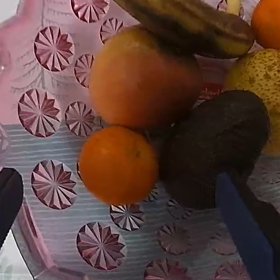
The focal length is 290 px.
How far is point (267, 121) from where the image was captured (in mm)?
142

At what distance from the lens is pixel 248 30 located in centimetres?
17.0

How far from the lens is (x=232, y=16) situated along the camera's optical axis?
16.1 centimetres

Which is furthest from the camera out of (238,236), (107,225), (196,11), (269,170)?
(269,170)

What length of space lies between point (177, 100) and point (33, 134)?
0.271ft

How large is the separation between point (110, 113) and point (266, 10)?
128mm

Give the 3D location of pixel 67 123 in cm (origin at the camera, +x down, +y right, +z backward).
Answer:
(-0.9, -4.5, -17.4)

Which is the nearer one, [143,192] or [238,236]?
[238,236]

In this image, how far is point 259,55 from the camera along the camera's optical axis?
0.169 metres

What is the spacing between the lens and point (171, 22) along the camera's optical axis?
5.46 inches

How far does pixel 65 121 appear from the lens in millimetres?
174

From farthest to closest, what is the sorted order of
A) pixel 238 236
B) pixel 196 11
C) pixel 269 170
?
pixel 269 170
pixel 196 11
pixel 238 236

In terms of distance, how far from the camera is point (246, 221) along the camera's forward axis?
0.299 feet

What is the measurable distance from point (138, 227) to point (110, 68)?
3.70 inches

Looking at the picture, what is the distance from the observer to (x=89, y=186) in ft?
0.505

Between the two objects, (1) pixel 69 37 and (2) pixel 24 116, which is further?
(1) pixel 69 37

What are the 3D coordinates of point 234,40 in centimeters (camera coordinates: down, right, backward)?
(-5.6, 5.6, -15.6)

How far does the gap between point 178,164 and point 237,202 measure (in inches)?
2.19

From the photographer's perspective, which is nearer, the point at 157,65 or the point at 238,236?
the point at 238,236

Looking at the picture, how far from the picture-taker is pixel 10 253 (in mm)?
184

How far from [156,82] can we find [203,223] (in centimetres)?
9.6

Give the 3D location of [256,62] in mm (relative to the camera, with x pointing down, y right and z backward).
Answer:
(-46, 74, -167)

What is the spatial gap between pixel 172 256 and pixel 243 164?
6.7 centimetres
